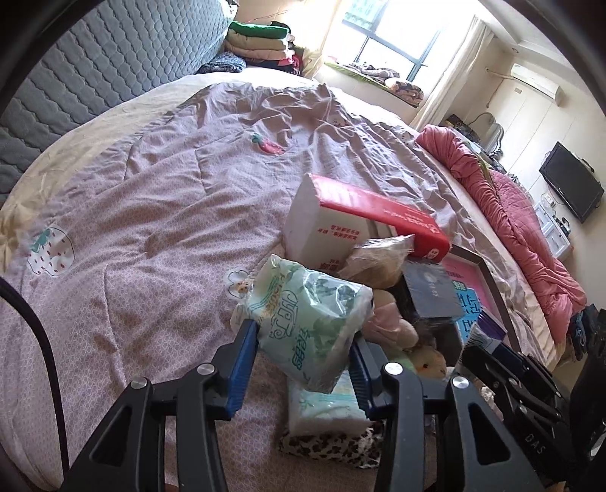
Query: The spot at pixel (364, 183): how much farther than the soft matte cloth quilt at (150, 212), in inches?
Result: 8.6 inches
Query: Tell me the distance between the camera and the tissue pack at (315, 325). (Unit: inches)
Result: 3.8 inches
